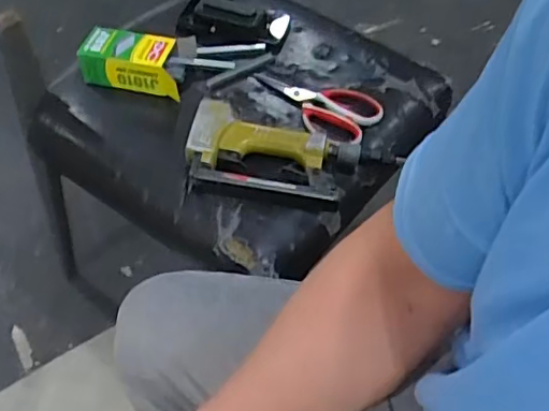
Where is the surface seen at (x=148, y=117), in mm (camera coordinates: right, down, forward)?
(-171, -121, 849)

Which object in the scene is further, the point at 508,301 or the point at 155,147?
the point at 155,147

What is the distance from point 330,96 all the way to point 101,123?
1.027ft

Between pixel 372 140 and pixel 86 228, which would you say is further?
pixel 86 228

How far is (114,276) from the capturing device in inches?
48.30

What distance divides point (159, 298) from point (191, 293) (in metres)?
0.04

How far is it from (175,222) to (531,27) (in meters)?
0.57

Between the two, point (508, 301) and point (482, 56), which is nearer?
point (508, 301)

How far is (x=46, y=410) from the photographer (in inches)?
40.42

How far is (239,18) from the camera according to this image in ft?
2.96

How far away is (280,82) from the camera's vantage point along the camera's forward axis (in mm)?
869

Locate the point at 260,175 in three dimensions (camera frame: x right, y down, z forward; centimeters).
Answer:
(-1.7, -3.7, 75.1)

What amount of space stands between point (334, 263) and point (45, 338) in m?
0.85

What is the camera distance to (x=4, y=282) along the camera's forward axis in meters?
1.18

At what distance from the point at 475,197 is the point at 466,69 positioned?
1.49m

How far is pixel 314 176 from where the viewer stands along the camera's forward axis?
2.429 feet

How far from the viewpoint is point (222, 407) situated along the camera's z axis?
456 millimetres

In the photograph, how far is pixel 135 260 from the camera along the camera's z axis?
1.22 metres

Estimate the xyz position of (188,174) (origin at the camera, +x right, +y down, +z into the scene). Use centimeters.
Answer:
(-10.2, -3.7, 74.3)

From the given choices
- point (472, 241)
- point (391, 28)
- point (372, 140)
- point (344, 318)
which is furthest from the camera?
point (391, 28)

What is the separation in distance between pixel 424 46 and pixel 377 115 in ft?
3.13

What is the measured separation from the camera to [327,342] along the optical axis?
0.44 meters

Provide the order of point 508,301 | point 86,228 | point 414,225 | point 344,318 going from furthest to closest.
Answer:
1. point 86,228
2. point 344,318
3. point 414,225
4. point 508,301
